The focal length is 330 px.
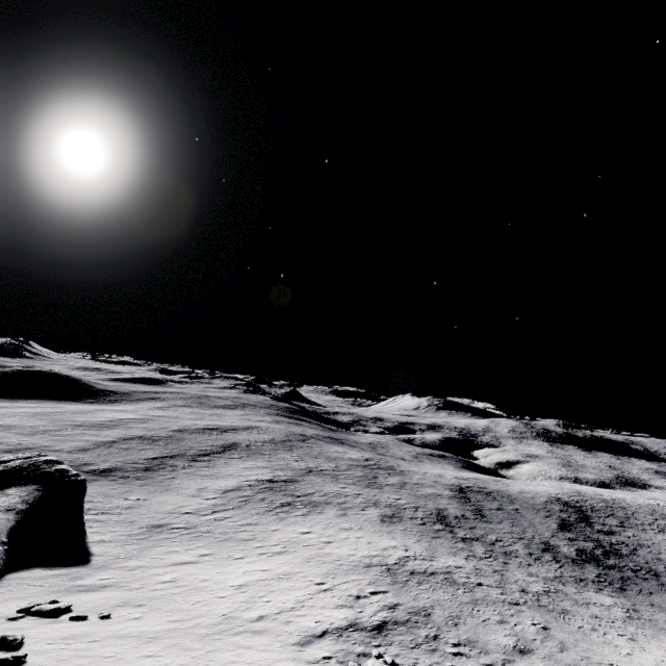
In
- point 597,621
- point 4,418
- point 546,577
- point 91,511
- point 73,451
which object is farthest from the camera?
point 4,418

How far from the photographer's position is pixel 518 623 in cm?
1952

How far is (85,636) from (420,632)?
49.4 feet

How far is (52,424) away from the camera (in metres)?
70.9

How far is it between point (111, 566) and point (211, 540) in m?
8.16

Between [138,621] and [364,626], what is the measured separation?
1056 centimetres

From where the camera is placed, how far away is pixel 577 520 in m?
49.5

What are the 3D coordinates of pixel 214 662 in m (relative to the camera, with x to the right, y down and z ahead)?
(-4.29, 11.97, 12.10)

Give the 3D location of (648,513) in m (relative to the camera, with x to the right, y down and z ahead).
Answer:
(54.89, 31.38, 57.88)

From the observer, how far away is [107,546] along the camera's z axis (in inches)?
1027

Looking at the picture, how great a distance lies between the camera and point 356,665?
13070 millimetres

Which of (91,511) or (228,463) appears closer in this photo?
(91,511)

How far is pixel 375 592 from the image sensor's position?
20.4 m

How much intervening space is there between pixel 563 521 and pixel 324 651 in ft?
164

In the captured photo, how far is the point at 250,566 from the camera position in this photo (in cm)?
2291

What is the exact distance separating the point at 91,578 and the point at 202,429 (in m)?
62.4

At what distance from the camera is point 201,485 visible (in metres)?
45.1

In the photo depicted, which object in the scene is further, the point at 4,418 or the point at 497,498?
the point at 4,418

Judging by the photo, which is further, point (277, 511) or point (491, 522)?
point (491, 522)

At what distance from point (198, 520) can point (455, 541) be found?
26.7 meters

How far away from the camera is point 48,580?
1927cm

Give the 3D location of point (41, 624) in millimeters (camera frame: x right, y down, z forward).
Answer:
(-12149, 12149, 13859)

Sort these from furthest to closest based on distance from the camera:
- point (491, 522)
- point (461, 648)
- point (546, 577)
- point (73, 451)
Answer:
1. point (73, 451)
2. point (491, 522)
3. point (546, 577)
4. point (461, 648)
